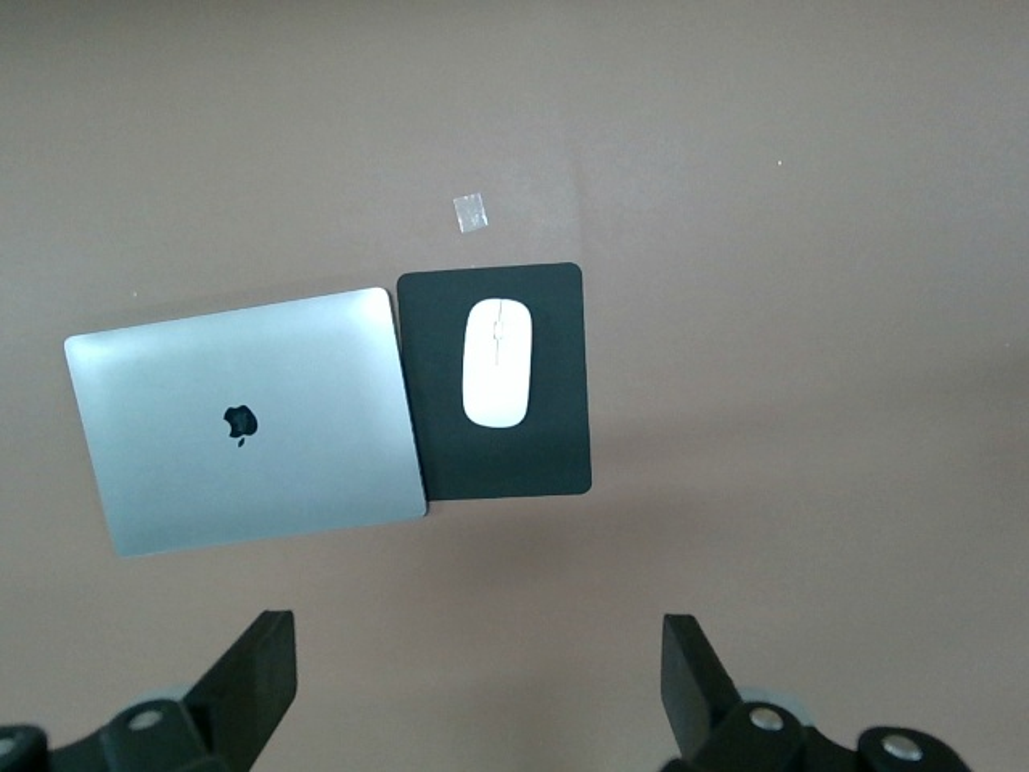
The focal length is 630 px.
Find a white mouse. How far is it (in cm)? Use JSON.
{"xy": [499, 333], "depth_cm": 53.8}
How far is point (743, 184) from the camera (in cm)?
52.5
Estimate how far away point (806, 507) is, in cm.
56.3
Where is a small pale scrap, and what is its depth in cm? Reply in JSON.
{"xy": [470, 208], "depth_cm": 53.6}
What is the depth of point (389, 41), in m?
0.520
